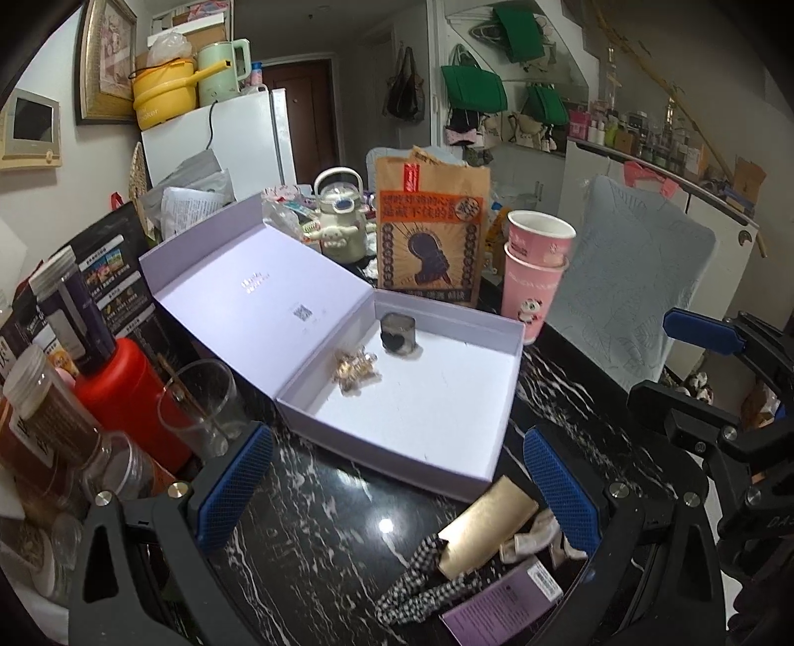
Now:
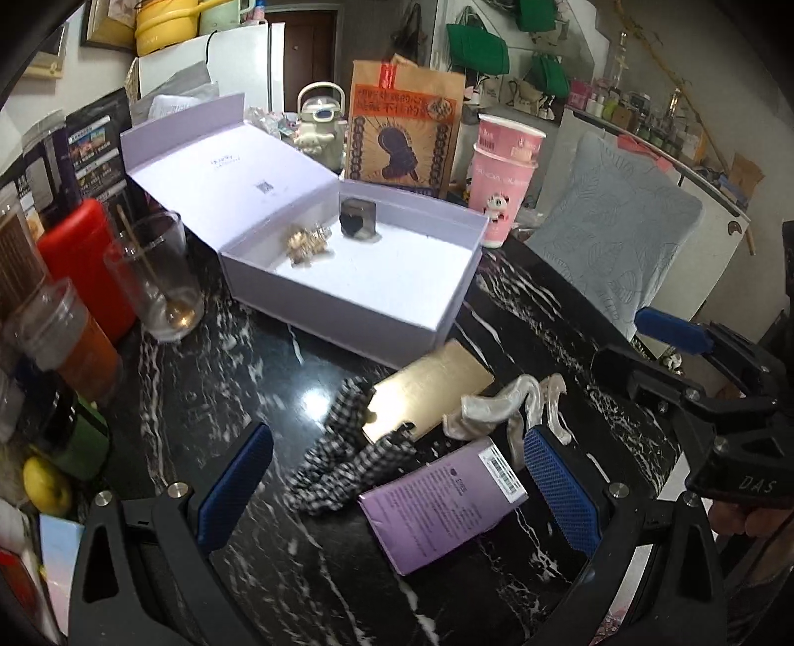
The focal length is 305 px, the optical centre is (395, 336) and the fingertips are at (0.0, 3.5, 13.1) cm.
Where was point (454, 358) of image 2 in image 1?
[504, 494]
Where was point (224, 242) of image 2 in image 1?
[276, 387]
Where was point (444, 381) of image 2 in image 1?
[499, 517]
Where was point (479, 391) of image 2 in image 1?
[527, 519]
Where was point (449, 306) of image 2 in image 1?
[496, 439]
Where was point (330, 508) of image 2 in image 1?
[416, 621]
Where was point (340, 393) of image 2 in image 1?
[421, 550]
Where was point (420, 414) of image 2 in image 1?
[482, 548]
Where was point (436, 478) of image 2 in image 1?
[496, 595]
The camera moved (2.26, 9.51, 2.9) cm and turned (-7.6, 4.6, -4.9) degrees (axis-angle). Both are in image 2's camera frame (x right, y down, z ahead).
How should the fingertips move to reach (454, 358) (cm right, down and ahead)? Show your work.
Same point in image 1: (504, 494)
Lens distortion: too large to triangulate
Depth by eye ≈ 21.8 cm
Right of the camera = (x − centre x) × depth ÷ focal length = (454 − 395) × 21.8 ÷ 305 = 4.2 cm
Down from the camera = (y − centre y) × depth ÷ focal length = (358 − 336) × 21.8 ÷ 305 = 1.6 cm
From the fingertips = (right, down, depth) − fingertips = (4.2, 1.6, 21.8) − (0.0, 3.5, 13.1) = (4.2, -1.9, 8.7) cm
Between the fingers? no
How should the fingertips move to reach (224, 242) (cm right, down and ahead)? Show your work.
Same point in image 1: (276, 387)
Lens distortion: too large to triangulate
Depth by eye ≈ 26.2 cm
Right of the camera ≈ -17.3 cm
Down from the camera ≈ -9.5 cm
From the fingertips = (right, down, depth) − fingertips = (-17.3, -9.5, 26.2) − (0.0, 3.5, 13.1) = (-17.3, -13.0, 13.1) cm
Between the fingers? no
